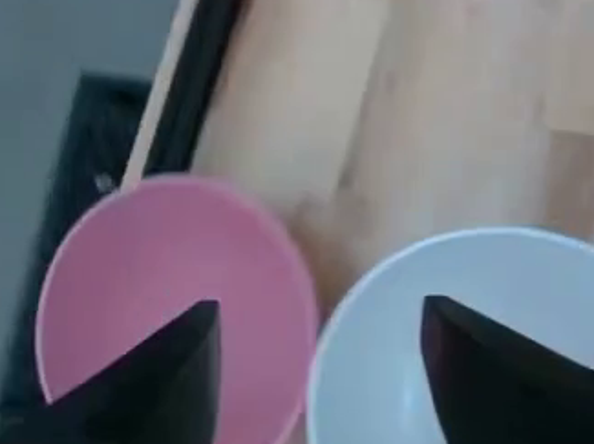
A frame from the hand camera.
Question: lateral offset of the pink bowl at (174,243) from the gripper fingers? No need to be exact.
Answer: 6 cm left

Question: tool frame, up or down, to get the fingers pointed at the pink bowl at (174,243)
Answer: Down

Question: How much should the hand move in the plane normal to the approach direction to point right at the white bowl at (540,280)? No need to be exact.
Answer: 11 cm right / 5 cm down

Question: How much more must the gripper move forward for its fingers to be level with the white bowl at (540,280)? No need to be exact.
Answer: 13 cm

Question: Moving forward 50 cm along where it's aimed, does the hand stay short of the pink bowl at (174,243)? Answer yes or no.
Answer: No

